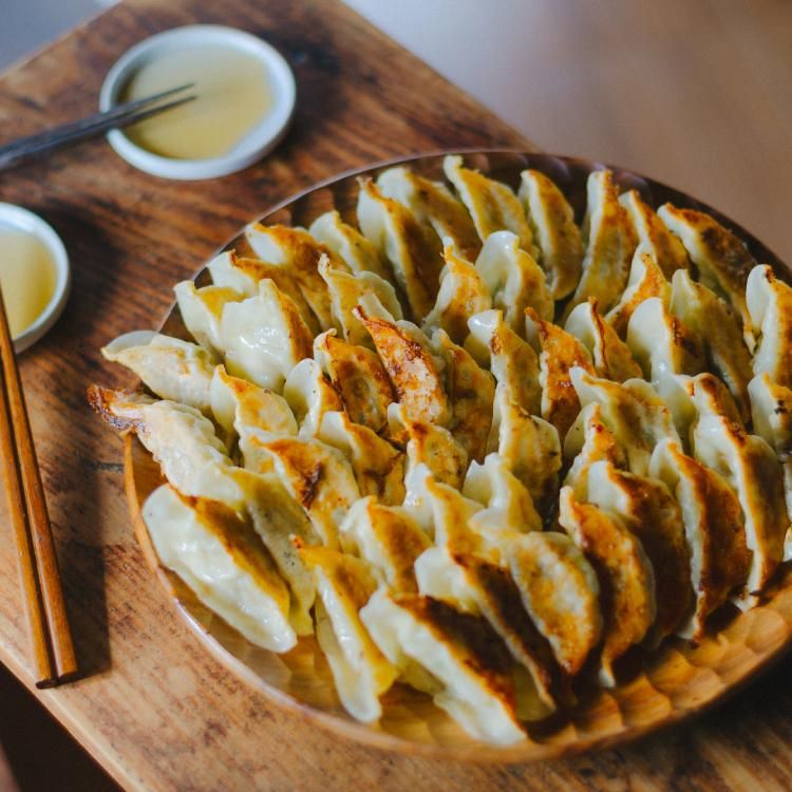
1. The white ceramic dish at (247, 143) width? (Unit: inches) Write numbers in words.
Four inches.
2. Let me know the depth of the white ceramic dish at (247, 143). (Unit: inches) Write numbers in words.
Twenty-seven inches.
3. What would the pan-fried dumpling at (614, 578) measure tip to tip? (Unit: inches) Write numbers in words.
Three inches.
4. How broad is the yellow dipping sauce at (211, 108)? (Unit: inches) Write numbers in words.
Three inches.
